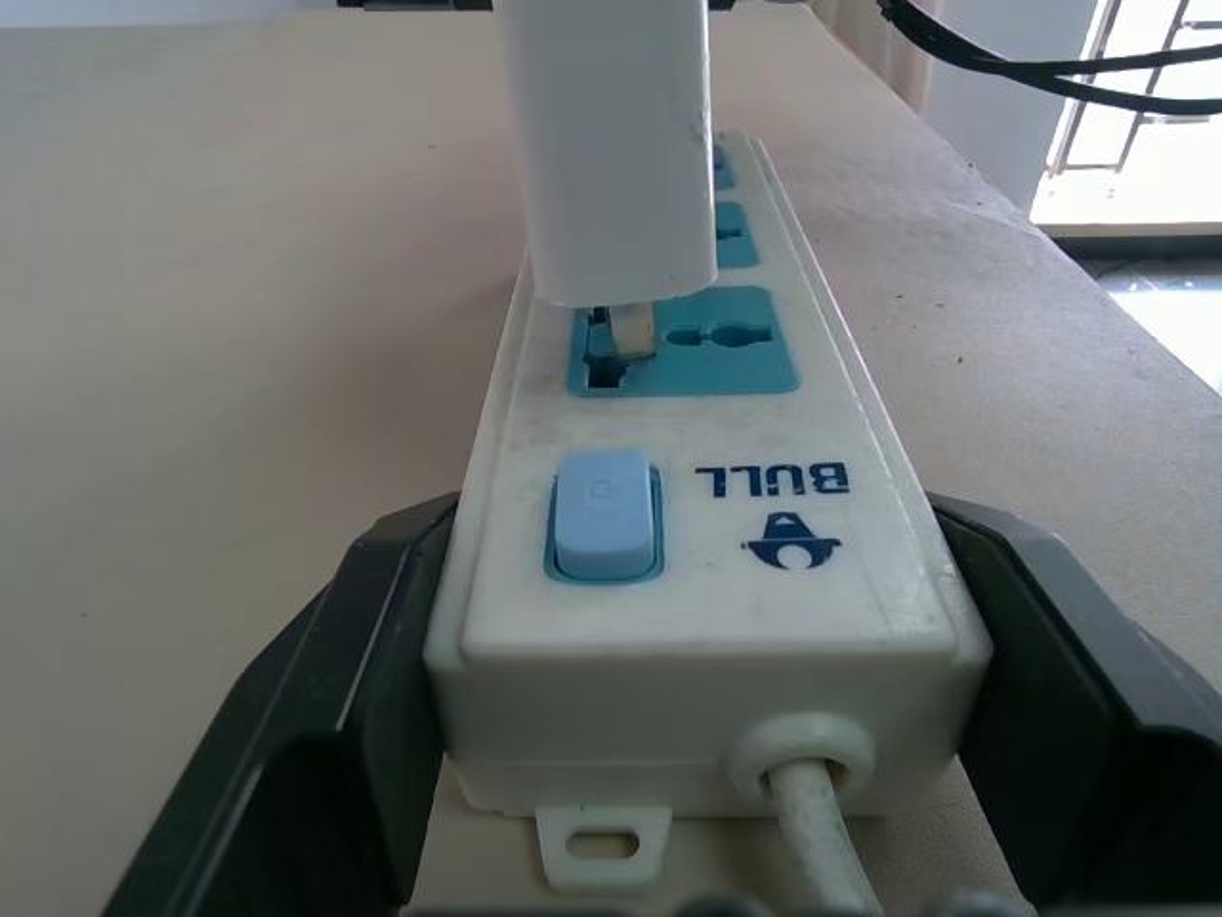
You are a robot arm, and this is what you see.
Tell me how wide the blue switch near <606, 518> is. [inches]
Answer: 0.5 inches
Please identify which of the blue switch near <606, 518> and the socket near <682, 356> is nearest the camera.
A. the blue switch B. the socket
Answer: A
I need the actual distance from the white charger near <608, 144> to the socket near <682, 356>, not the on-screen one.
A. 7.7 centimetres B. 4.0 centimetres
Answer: B
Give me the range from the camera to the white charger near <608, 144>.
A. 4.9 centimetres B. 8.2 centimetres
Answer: B
